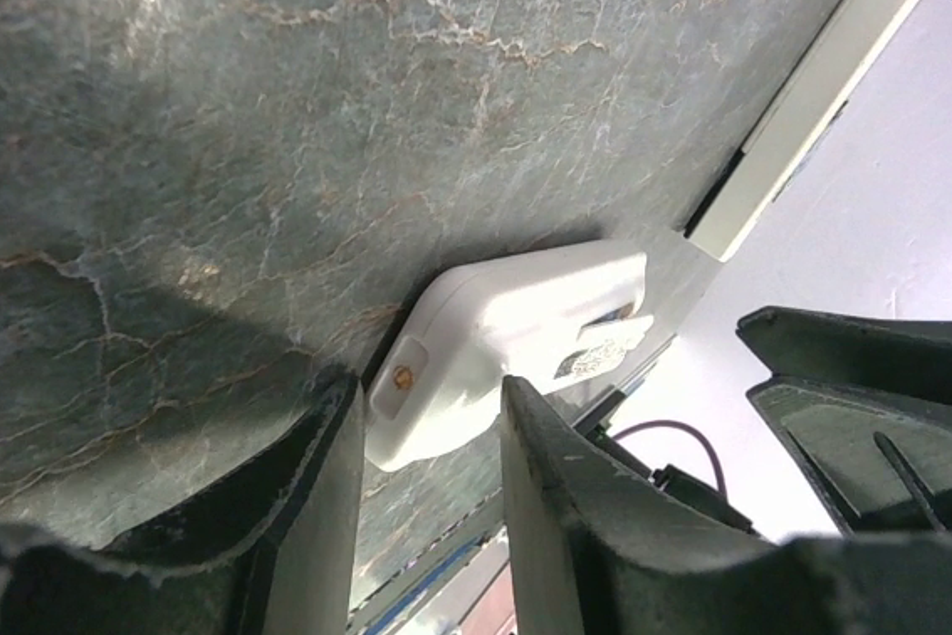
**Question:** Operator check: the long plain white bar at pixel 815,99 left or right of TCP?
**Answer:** Right

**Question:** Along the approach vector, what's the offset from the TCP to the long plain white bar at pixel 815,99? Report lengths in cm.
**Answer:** 19.8 cm

